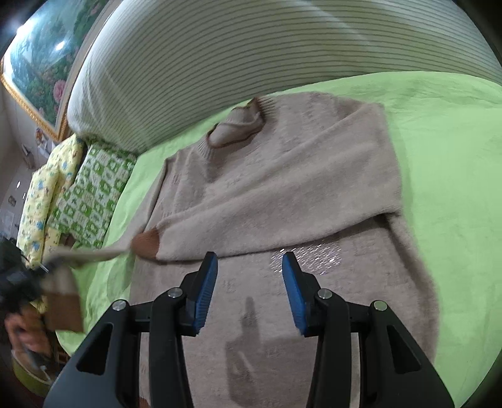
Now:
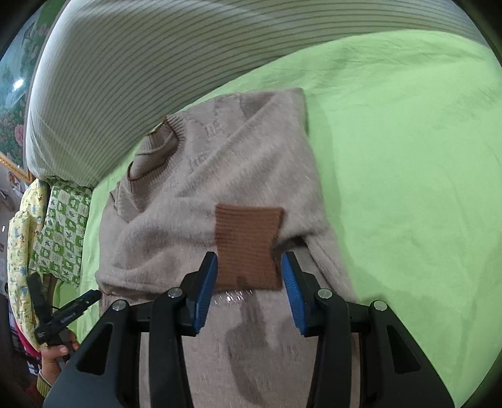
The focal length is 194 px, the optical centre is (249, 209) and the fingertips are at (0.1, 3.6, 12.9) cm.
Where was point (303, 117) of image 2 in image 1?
[387, 128]
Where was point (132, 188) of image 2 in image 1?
[210, 155]
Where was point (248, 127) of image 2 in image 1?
[342, 125]
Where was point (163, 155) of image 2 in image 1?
[247, 132]
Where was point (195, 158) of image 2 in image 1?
[289, 140]
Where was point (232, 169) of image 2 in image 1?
[328, 156]
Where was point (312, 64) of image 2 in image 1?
[391, 87]
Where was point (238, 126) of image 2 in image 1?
[333, 122]
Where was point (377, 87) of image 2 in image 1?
[437, 117]
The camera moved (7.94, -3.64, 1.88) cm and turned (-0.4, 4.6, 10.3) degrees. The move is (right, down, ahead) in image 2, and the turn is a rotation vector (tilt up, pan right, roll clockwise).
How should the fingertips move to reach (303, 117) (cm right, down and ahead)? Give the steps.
Same point in image 1: (387, 128)
Lens distortion: too large to triangulate
Estimated depth ≈ 16.2 cm
Right of the camera ≈ 5.0 cm
Down from the camera ≈ -8.7 cm
From the fingertips = (right, down, depth) − fingertips = (5.0, -8.7, 16.2) − (0.1, 3.6, 12.9) = (4.9, -12.3, 3.3) cm
Between the fingers? no
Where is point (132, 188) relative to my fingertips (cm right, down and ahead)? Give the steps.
Same point in image 1: (210, 155)
Lens distortion: too large to triangulate
Estimated depth ≈ 25.2 cm
Right of the camera ≈ -17.7 cm
Down from the camera ≈ -3.2 cm
From the fingertips = (right, down, depth) − fingertips = (-17.7, -3.2, 25.2) − (0.1, 3.6, 12.9) = (-17.8, -6.8, 12.3) cm
Between the fingers? no
